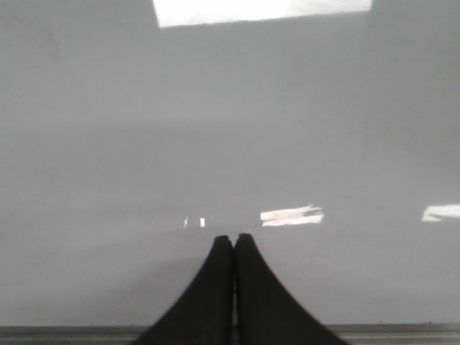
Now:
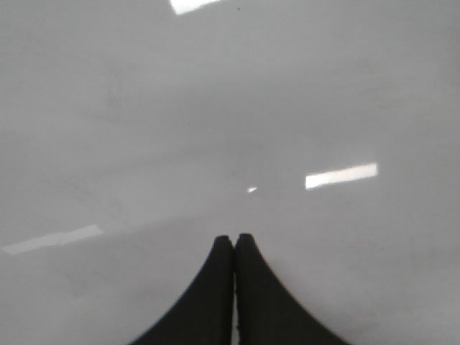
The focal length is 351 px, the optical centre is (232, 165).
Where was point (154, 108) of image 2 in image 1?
out of view
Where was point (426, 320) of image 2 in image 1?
[366, 223]
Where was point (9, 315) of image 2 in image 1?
out of view
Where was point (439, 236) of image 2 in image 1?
[392, 135]
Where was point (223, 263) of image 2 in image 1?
on the gripper
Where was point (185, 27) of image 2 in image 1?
out of view
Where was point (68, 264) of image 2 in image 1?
out of view
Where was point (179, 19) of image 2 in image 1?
out of view
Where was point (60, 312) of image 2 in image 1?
out of view
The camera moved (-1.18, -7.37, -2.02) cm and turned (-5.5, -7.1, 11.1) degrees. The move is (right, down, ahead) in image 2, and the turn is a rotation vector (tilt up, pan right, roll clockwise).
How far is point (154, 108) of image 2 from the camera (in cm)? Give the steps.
Same point in image 1: out of view, so can't triangulate
Depth ≈ 17.5 cm
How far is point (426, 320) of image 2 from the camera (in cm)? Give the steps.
Same point in image 1: (366, 223)
Lens distortion: small
Without the rotation = (366, 223) rotated by (5.5, 7.1, -11.1) degrees = (423, 159)
Shift in y = 159 - 320 = -161 px
Pixels from centre = 159 - 165 = -6 px
Depth = (focal length × move down - pixels from centre × move ahead) / shift = (351 × (-7.37) - (-6) × (-2.02)) / (-161) = (-2586.87 - 12.12) / (-161) = -2598.99 / (-161) = 16.1 cm
